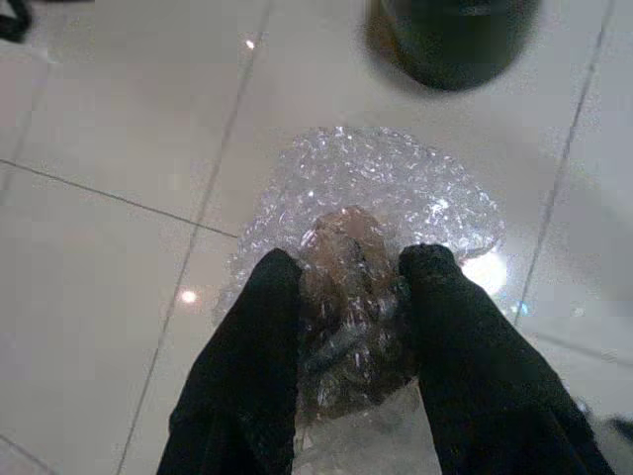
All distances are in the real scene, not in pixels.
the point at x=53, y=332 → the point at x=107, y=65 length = 58.8 cm
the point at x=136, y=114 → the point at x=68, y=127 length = 18.3 cm
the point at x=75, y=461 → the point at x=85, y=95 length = 76.8 cm
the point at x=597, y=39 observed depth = 59.5 cm
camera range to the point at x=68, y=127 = 88.9 cm
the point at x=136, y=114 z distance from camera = 84.0 cm
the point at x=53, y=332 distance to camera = 84.2 cm
